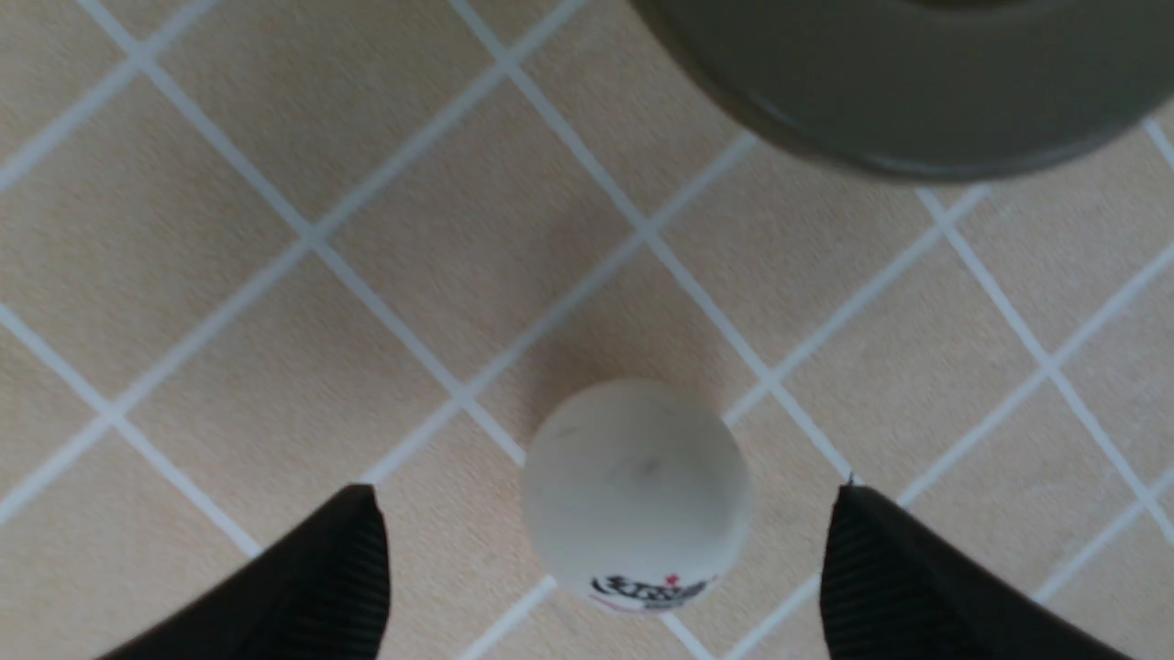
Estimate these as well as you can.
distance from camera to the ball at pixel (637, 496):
13 cm
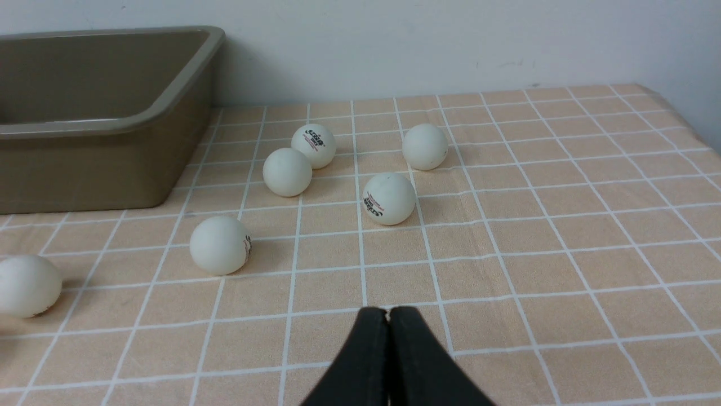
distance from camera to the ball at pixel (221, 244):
33 cm
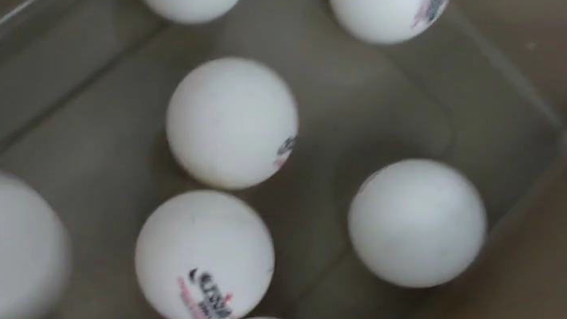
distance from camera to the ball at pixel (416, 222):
21 cm
